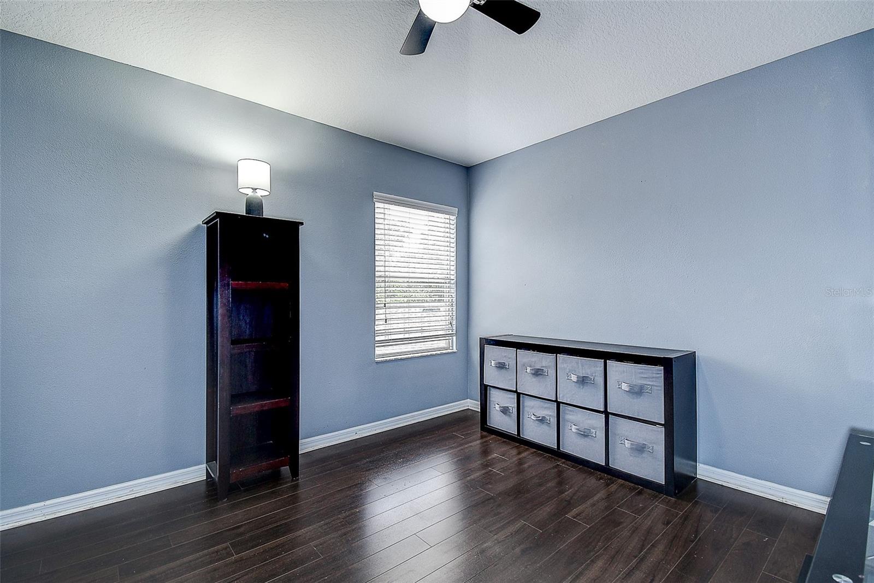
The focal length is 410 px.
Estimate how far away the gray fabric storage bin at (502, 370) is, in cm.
340.0
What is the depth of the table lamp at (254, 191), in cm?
260.7
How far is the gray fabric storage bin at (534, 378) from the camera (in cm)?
311.1
